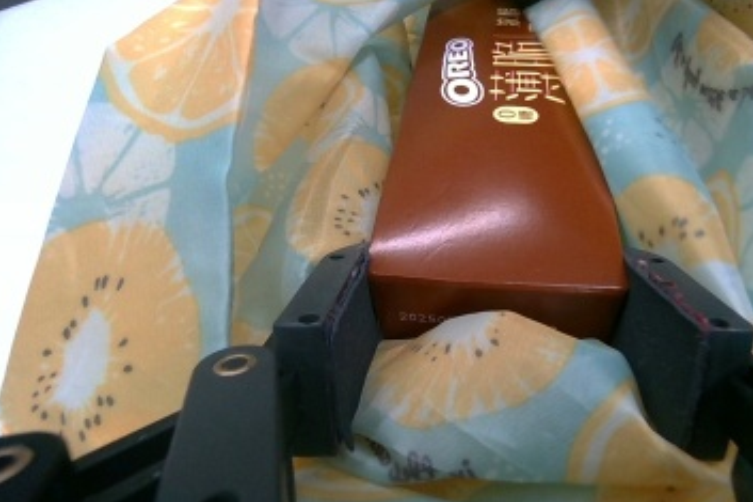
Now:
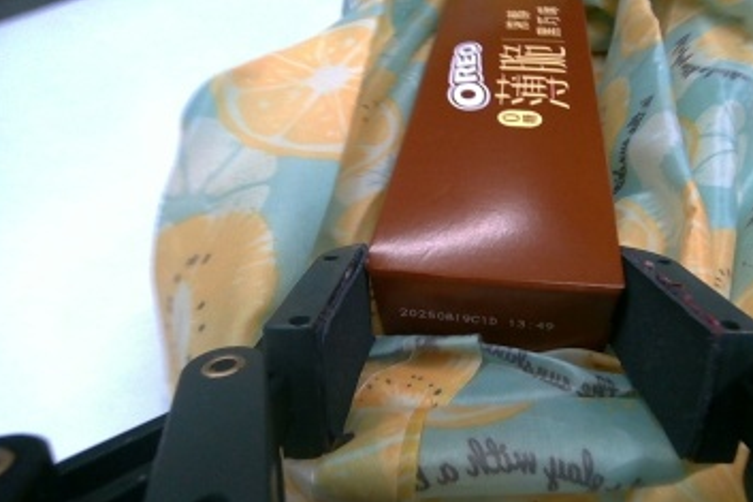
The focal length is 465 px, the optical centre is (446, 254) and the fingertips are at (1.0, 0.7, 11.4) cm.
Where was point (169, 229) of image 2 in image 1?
[61, 236]
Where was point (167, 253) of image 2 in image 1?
[59, 259]
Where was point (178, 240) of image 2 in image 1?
[70, 248]
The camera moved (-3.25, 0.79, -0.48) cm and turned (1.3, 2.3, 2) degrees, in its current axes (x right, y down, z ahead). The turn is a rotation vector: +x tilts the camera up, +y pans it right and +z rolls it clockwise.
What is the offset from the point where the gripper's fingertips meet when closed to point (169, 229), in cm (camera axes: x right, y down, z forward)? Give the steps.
Same point in image 1: (61, 236)
Lens distortion: small
Without the rotation = (61, 236) rotated by (-1.3, -2.3, -2) degrees = (28, 260)
Shift in x = 28 − 169 = -141 px
Pixels from centre = 28 − 446 = -418 px
Depth = (focal length × move right − pixels from centre × move ahead) ÷ shift = (465 × (-3.25) − (-418) × (-0.48)) ÷ (-141) = (-1511.25 − 200.64) ÷ (-141) = -1711.89 ÷ (-141) = 12.1 cm
Right of the camera = (x − centre x) × depth ÷ focal length = (169 − 446) × 12.1 ÷ 465 = -7.2 cm
Down from the camera = (y − centre y) × depth ÷ focal length = (229 − 254) × 12.1 ÷ 465 = -0.7 cm
Offset = (right, down, depth) − fingertips = (-7.2, -0.7, 12.1) − (1.0, 0.7, 11.4) = (-8.2, -1.4, 0.7) cm
If I closed now, would that point be between the fingertips? no
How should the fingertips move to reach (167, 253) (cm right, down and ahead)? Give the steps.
Same point in image 1: (59, 259)
Lens distortion: small
Without the rotation = (59, 259) rotated by (-1.3, -2.3, -2) degrees = (27, 284)
Shift in x = 27 − 167 = -140 px
Pixels from centre = 27 − 446 = -419 px
Depth = (focal length × move right − pixels from centre × move ahead) ÷ shift = (465 × (-3.25) − (-419) × (-0.48)) ÷ (-140) = (-1511.25 − 201.12) ÷ (-140) = -1712.37 ÷ (-140) = 12.2 cm
Right of the camera = (x − centre x) × depth ÷ focal length = (167 − 446) × 12.2 ÷ 465 = -7.3 cm
Down from the camera = (y − centre y) × depth ÷ focal length = (253 − 254) × 12.2 ÷ 465 = 0.0 cm
Offset = (right, down, depth) − fingertips = (-7.3, 0.0, 12.2) − (1.0, 0.7, 11.4) = (-8.3, -0.7, 0.8) cm
If I closed now, would that point be between the fingertips? no
